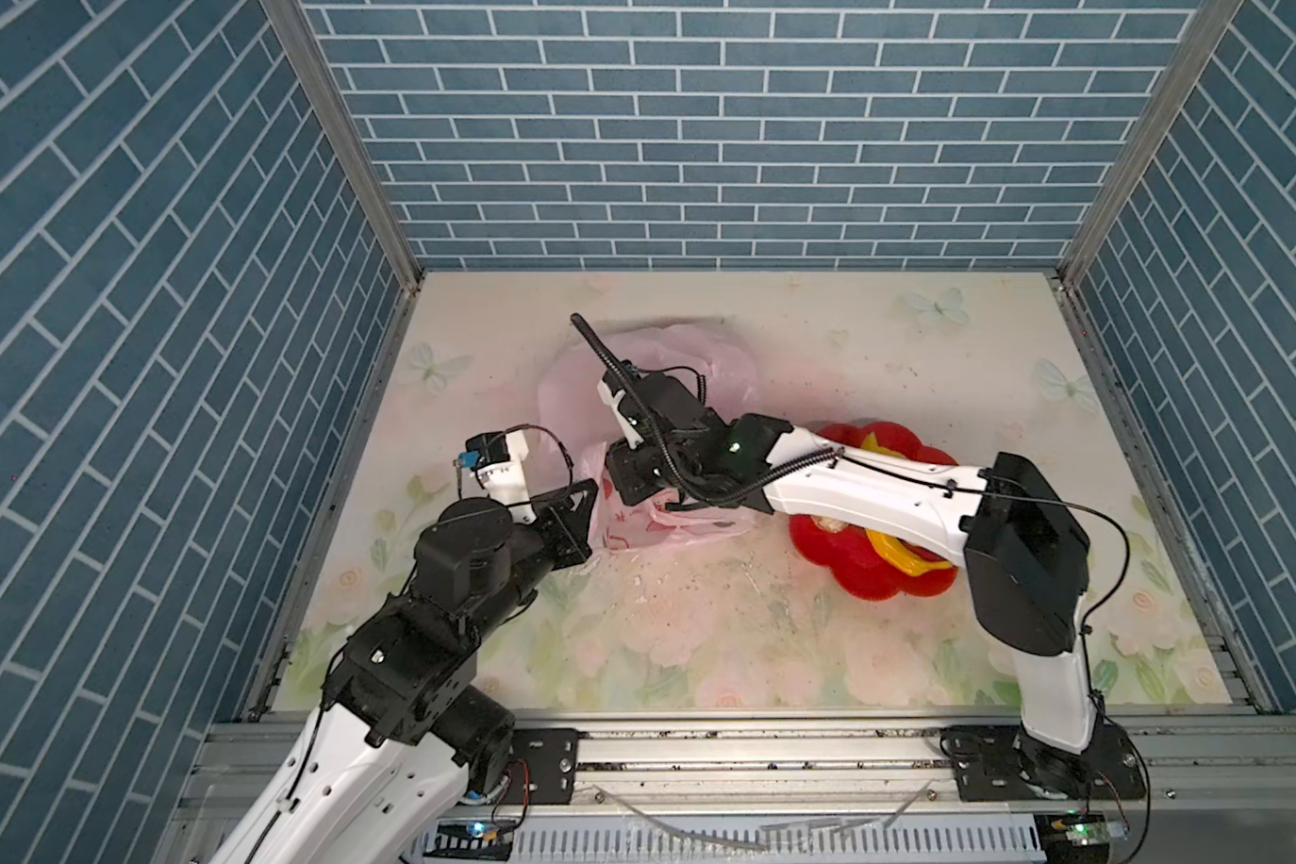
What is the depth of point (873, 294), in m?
1.217
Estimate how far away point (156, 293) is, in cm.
69.8
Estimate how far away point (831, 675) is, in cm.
81.9
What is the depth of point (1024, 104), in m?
1.019
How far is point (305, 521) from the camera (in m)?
0.965
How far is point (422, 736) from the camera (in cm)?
52.5
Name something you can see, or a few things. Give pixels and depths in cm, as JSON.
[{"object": "aluminium base rail", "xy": [860, 778], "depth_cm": 75.1}]
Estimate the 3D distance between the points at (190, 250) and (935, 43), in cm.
93.7
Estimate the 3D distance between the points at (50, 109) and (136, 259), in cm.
14.5
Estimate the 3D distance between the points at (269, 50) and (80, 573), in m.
0.634
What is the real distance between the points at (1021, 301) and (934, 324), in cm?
18.3
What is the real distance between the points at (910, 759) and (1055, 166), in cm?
87.9
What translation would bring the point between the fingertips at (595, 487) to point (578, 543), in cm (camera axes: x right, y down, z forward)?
0.3, 2.9, -10.4
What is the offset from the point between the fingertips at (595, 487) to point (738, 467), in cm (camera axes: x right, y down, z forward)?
14.7, -4.2, -11.3
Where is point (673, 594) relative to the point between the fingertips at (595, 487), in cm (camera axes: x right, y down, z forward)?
7.5, 16.6, 13.9
